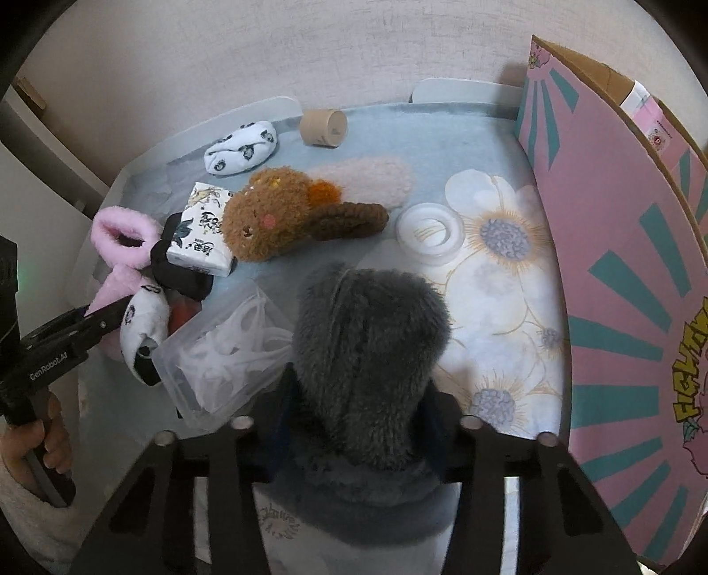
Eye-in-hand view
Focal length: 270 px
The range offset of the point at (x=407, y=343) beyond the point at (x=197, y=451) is 3 cm.
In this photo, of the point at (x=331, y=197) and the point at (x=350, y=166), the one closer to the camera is the point at (x=331, y=197).
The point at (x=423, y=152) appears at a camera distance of 19 cm.
